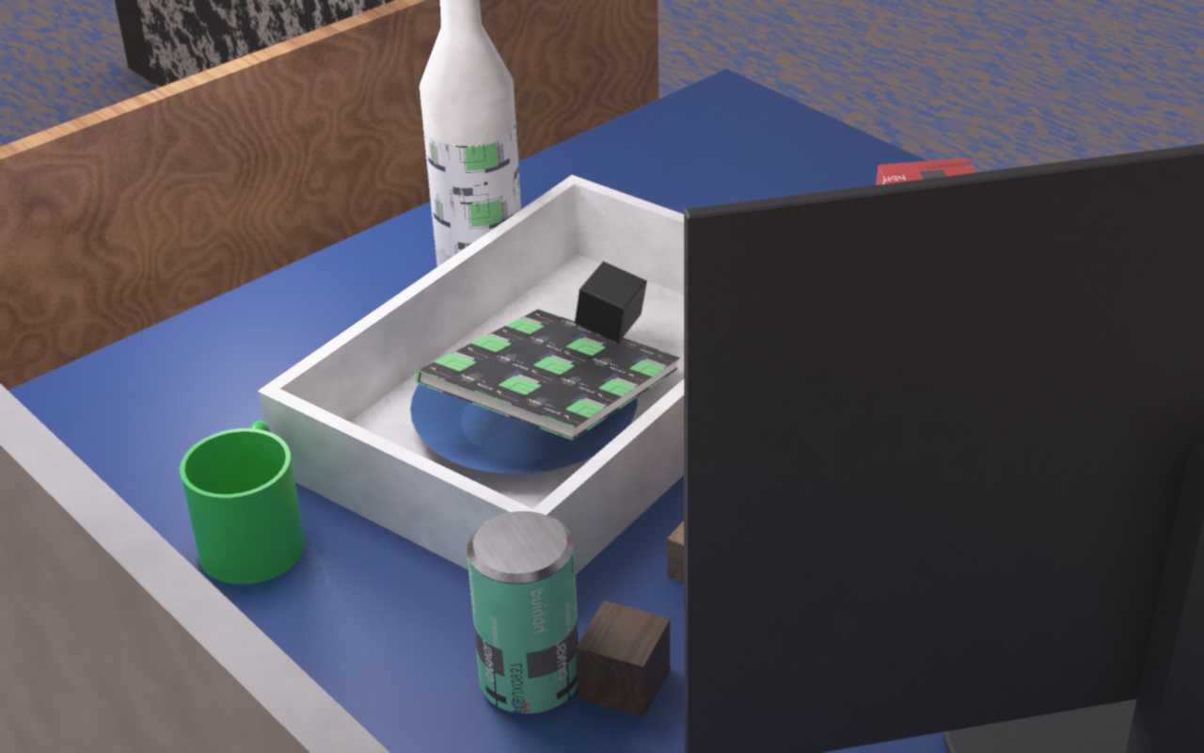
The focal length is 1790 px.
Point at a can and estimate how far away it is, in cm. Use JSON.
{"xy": [524, 611], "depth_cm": 109.5}
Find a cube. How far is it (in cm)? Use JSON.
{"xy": [624, 658], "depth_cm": 112.8}
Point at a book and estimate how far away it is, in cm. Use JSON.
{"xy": [549, 373], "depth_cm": 134.7}
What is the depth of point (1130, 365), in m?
0.877
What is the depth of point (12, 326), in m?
1.571
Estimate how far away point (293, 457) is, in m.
1.335
